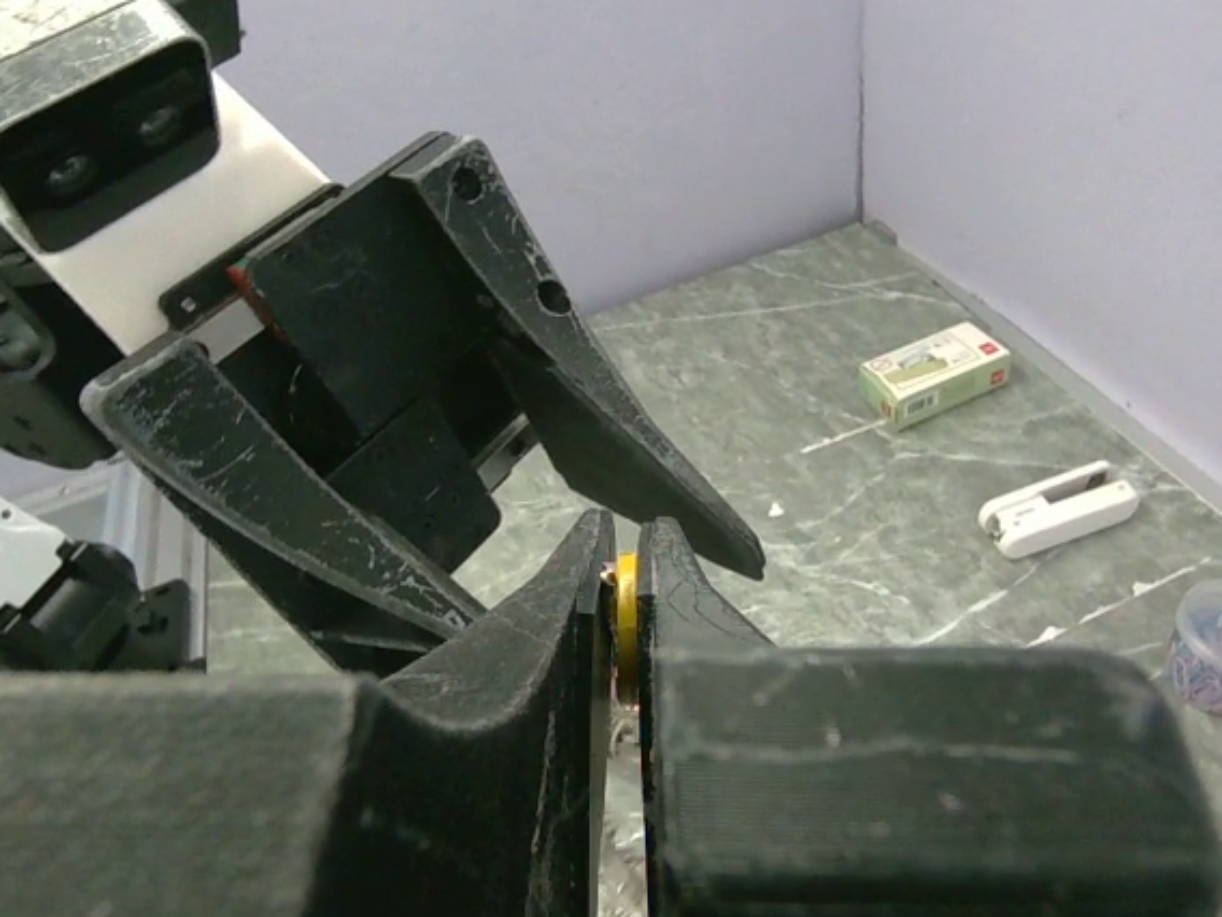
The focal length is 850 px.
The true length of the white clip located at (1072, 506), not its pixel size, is 106 millimetres.
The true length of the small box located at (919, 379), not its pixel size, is 118 millimetres.
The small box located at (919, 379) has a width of 60 millimetres.
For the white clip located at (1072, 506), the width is 44 millimetres.
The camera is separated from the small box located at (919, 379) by 681 millimetres.
